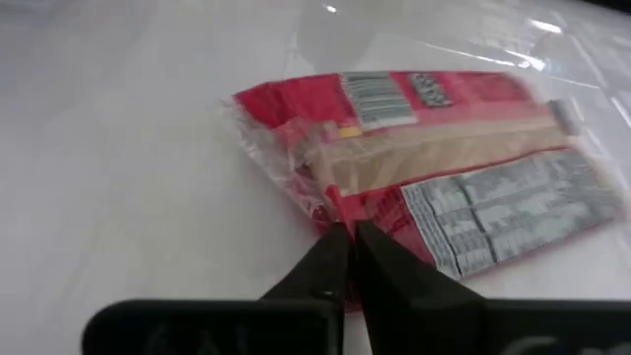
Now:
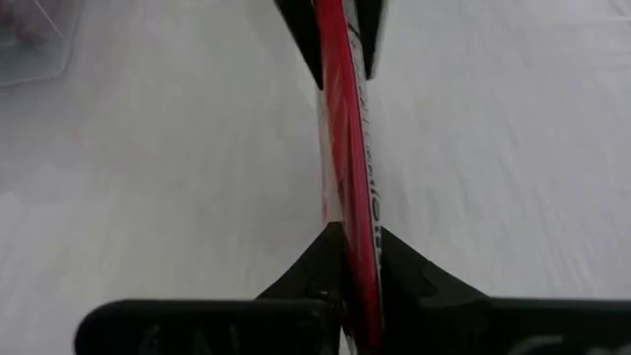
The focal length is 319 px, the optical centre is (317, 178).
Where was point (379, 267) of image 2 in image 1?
on the gripper
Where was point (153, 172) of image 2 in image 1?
[161, 251]
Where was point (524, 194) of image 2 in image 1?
out of view
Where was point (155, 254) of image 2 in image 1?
out of view
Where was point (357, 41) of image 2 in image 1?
moved
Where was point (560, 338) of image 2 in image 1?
on the gripper
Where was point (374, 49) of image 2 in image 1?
moved
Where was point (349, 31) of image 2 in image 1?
moved
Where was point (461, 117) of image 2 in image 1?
out of view
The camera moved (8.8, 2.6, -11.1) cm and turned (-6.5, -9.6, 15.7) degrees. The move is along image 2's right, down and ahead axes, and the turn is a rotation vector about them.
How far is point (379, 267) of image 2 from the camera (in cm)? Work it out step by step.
Match in image 1: it moves with the camera, so can't triangulate
Depth ≈ 7.4 cm
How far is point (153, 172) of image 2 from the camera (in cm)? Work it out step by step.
Match in image 1: (161, 251)
Lens distortion: small
Corrected for the turn = (161, 251) rotated by (6.5, 9.6, -15.7) degrees = (243, 240)
Parallax in x = 243 − 153 = 90 px
Pixels from centre = 243 − 317 = -74 px
Depth = (focal length × move right − pixels from centre × move ahead) ÷ parallax = (319 × 8.8 − (-74) × (-11.1)) ÷ 90 = (2807.2 − 821.4) ÷ 90 = 1985.8 ÷ 90 = 22.1 cm
